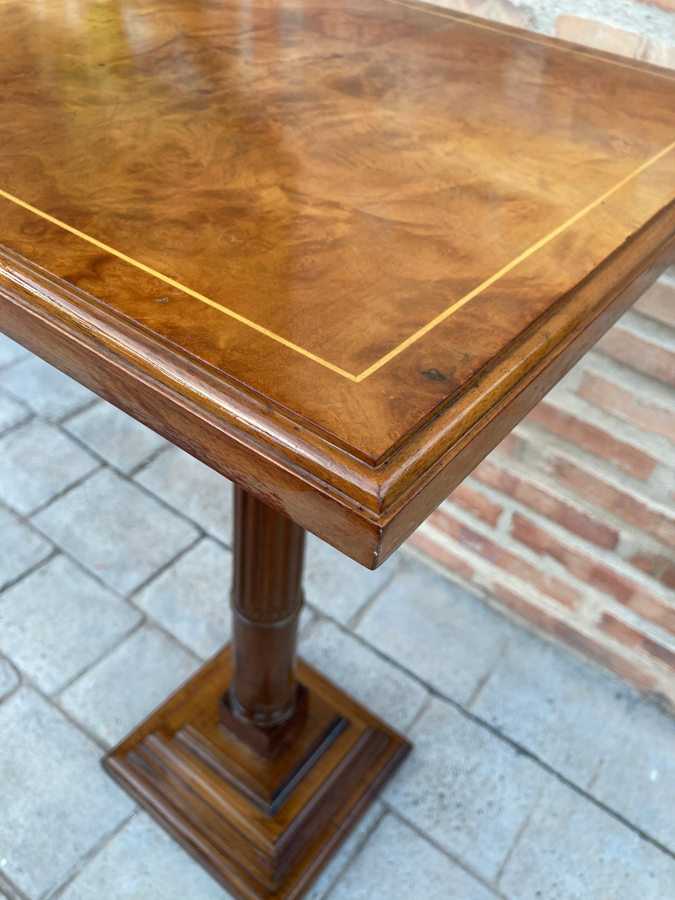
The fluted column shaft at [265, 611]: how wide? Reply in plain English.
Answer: From the image, the width of the fluted column shaft at [265, 611] is estimated at 0.08 m.
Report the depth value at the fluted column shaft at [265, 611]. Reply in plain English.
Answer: Judging by eye, the fluted column shaft at [265, 611] is 1.36 m from the camera.
